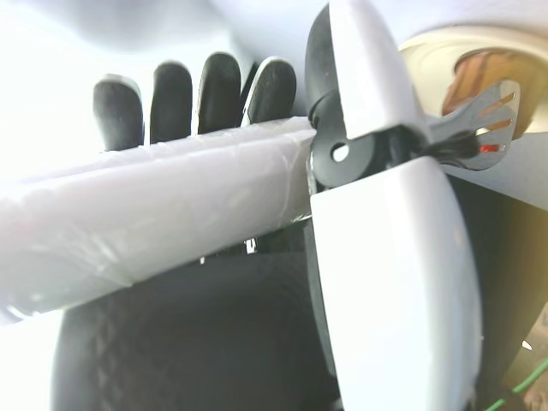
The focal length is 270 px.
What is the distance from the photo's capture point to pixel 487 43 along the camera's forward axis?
148mm

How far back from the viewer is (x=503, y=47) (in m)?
0.147

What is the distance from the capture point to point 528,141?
0.273 m

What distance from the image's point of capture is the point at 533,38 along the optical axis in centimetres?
13.8

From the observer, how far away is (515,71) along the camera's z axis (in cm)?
15.1

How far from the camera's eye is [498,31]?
0.468 ft
